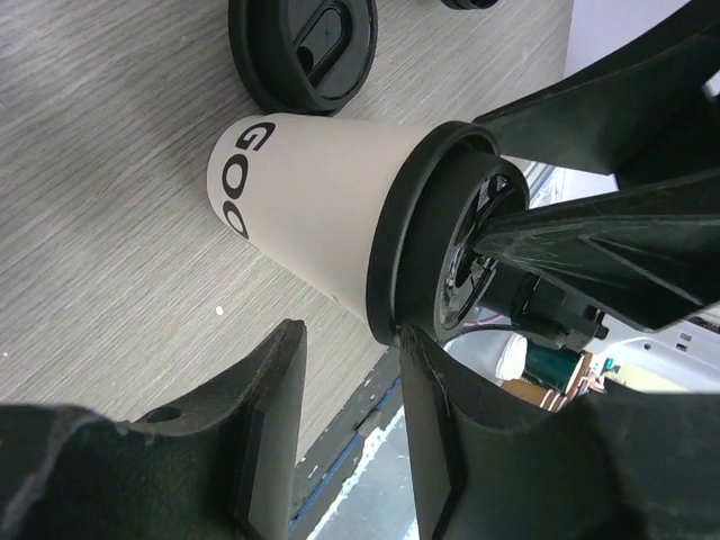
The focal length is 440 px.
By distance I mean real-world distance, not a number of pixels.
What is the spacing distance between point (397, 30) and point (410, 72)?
3.1 cm

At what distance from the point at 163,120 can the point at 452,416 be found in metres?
0.170

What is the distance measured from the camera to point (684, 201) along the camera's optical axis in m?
0.130

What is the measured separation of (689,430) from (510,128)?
0.582 ft

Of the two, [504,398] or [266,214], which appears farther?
[266,214]

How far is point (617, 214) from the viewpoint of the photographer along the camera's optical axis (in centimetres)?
13.8

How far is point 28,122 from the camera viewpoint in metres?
0.146

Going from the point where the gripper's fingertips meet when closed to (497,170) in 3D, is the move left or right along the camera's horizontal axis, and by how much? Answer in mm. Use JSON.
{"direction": "right", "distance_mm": 49}

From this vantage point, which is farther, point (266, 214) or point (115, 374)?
point (115, 374)

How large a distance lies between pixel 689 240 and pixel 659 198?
22mm

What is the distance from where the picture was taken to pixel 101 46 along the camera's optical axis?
15.5cm

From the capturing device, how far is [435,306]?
0.464 ft

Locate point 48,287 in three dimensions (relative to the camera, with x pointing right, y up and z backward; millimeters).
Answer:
(-121, -6, -169)

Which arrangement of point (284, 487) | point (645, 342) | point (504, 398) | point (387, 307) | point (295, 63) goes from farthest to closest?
point (645, 342) → point (295, 63) → point (387, 307) → point (284, 487) → point (504, 398)

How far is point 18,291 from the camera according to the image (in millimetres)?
162

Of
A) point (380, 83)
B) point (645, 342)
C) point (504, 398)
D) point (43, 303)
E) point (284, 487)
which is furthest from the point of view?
point (645, 342)

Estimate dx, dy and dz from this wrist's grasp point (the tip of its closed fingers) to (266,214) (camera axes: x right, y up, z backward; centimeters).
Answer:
(-3.4, 4.1, -2.5)

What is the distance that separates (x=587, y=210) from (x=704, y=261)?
4.9 centimetres

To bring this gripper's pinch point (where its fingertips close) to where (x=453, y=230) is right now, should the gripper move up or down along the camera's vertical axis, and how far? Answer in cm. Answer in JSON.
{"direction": "up", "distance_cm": 3.1}

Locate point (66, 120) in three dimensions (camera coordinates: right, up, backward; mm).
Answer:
(-104, 54, -155)

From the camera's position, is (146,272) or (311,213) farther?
(146,272)

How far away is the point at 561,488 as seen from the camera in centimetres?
4.0

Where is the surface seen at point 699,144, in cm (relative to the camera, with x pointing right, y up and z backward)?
(13.1, 5.0, -16.9)

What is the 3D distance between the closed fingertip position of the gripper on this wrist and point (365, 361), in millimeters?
258

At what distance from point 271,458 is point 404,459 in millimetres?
537

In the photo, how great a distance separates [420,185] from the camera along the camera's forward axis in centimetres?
13.5

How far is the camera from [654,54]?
160 millimetres
